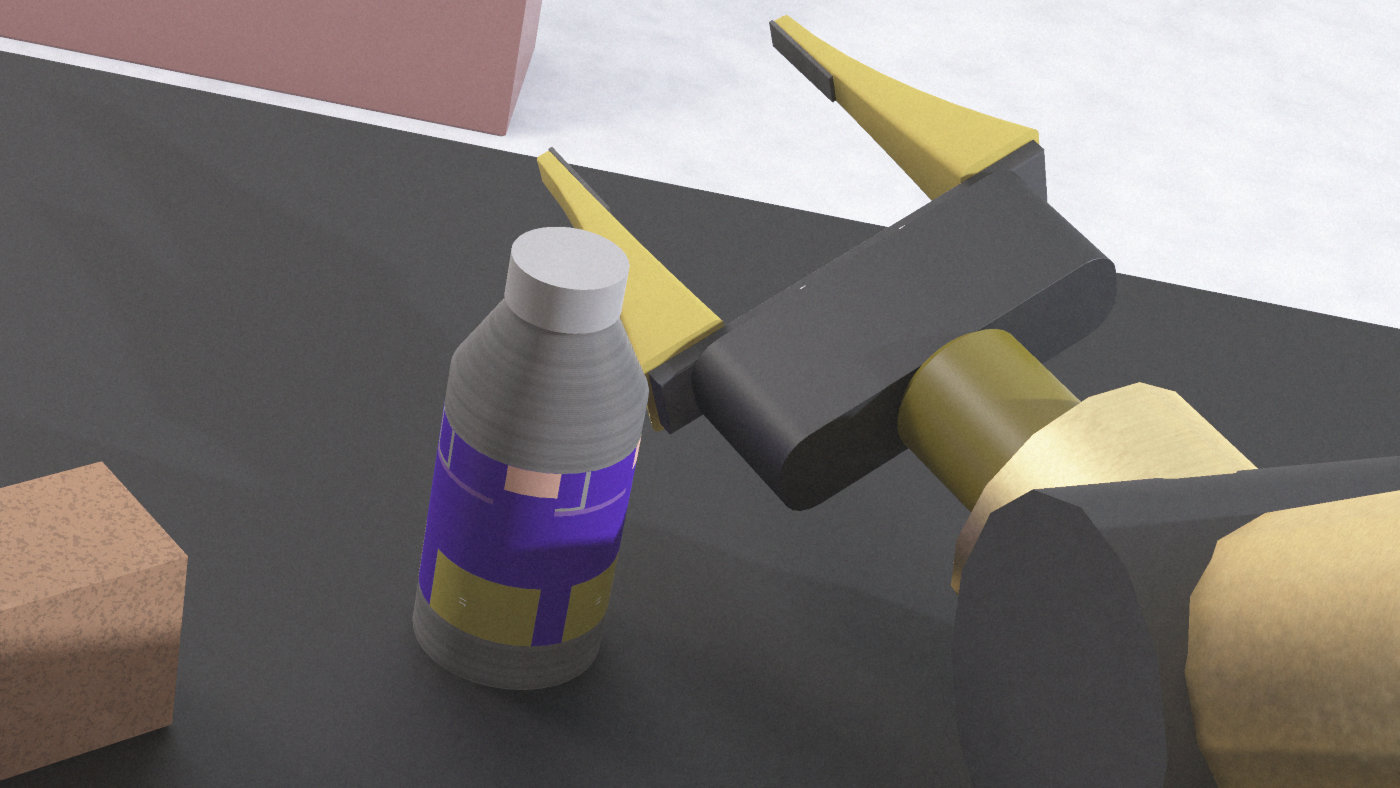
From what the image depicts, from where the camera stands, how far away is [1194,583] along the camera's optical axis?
26.76 inches

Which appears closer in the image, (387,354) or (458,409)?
(458,409)

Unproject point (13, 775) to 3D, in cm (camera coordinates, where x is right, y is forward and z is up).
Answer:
(-16.8, 72.1, -9.3)

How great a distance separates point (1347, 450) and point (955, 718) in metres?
0.218

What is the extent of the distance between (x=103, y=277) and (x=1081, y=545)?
36.1 centimetres

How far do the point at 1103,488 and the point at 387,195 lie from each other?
0.351 metres

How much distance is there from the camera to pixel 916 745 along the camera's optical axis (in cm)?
79.2

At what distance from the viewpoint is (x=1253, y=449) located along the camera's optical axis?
947mm

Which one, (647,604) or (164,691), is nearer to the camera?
(164,691)

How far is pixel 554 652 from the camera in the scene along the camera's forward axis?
0.780 metres

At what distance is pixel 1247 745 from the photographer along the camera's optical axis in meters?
0.641

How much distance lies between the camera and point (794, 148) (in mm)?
2470

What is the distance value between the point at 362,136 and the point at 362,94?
4.549 feet

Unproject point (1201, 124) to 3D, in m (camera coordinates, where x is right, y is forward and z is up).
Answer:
(0.450, 2.641, 0.242)

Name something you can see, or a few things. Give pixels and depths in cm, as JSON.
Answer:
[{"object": "bottle", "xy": [533, 470], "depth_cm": 74.4}]

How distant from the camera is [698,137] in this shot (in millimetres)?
2457

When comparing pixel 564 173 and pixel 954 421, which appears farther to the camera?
pixel 564 173

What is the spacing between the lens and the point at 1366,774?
0.591 m
